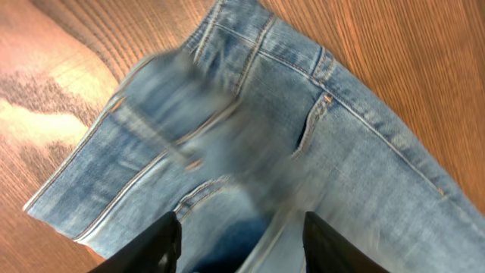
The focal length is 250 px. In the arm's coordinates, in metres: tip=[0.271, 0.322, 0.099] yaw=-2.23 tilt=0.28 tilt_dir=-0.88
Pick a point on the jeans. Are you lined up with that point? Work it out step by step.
Jeans: at (241, 137)
Where the gripper would land: (233, 154)
Error right in the picture ≈ 0.006 m
Error up in the picture ≈ 0.013 m
Picture right, in the arm's axes = (cos(yaw), sin(yaw)) = (cos(-2.23), sin(-2.23)) = (-0.612, -0.790)
Picture up, in the arm's axes = (-sin(yaw), cos(yaw)) = (0.790, -0.612)
Move = error right * picture right + error up * picture up = 0.006 * (-0.612, -0.790) + 0.013 * (0.790, -0.612) = (0.007, -0.013) m
New position = tip + move = (0.271, 0.322) + (0.007, -0.013) = (0.278, 0.309) m
Length of the move = sqrt(0.007^2 + (-0.013)^2) = 0.015 m
Lined up (within 0.02 m)? 0.015 < 0.02, so yes
